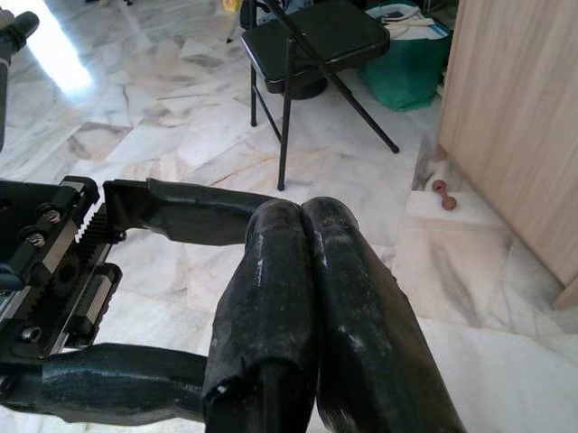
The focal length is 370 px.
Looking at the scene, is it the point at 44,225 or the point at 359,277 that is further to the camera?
the point at 44,225

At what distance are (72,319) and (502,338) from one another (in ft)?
3.078

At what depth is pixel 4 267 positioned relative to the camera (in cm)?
10.9

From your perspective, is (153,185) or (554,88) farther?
(554,88)

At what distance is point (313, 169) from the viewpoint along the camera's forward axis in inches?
50.61

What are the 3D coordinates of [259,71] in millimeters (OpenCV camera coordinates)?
(-88, -430, 1086)

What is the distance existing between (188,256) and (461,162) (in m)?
0.876

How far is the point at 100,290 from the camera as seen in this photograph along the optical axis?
0.146 m

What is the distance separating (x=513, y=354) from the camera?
81.0cm

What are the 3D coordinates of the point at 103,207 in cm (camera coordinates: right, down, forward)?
(-7.6, -0.3, 14.8)

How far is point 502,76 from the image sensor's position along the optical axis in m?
0.786

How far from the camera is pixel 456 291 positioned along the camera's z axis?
0.917m

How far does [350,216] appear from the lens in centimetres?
8.7

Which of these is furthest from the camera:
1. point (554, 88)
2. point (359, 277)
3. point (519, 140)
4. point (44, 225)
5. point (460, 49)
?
point (460, 49)

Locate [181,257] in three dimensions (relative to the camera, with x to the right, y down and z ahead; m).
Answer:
(-0.339, 0.137, 1.147)

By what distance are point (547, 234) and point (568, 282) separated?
0.367ft

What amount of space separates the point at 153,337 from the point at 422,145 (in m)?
1.060

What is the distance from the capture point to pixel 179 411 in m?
0.093

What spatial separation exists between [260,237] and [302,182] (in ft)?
3.883

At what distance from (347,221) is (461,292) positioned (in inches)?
37.58

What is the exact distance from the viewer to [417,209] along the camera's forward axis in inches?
43.08

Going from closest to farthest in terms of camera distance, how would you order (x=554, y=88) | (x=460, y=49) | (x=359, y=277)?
(x=359, y=277) < (x=554, y=88) < (x=460, y=49)

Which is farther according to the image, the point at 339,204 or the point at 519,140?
the point at 519,140
